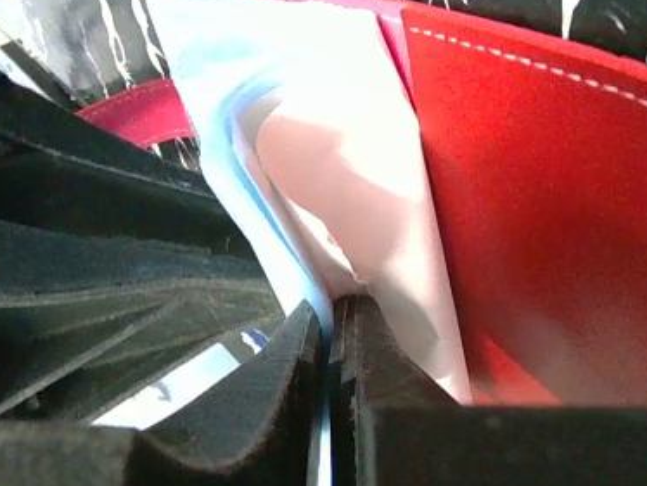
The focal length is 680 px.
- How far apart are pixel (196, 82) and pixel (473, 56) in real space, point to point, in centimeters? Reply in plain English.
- A straight line from pixel (196, 82) to pixel (473, 56) would be 6.2 centimeters long.
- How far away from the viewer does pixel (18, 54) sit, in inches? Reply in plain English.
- The estimated depth of pixel (18, 54) from the camera is 16.6 inches.
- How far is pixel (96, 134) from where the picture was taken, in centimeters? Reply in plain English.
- The depth of pixel (96, 134) is 15.3 centimeters.
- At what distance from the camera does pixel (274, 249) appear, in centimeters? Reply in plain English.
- In camera coordinates, pixel (274, 249) has a depth of 14.2 centimeters.
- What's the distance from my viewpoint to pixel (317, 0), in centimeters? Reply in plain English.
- Seen from the camera, pixel (317, 0) lies at a depth of 13.3 centimeters.
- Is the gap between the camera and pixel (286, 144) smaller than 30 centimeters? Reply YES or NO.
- YES.
